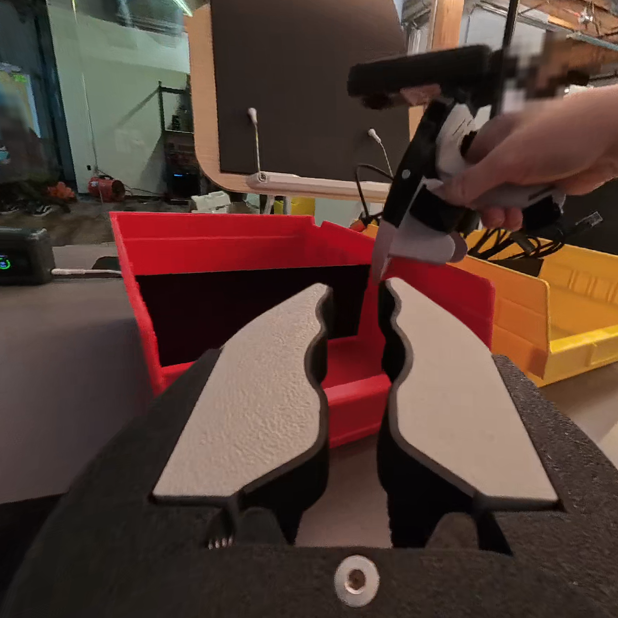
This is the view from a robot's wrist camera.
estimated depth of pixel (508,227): 0.27 m
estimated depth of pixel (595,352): 0.30 m
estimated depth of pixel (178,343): 0.31 m
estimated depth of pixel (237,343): 0.10 m
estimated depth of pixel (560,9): 4.45 m
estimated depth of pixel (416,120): 0.59 m
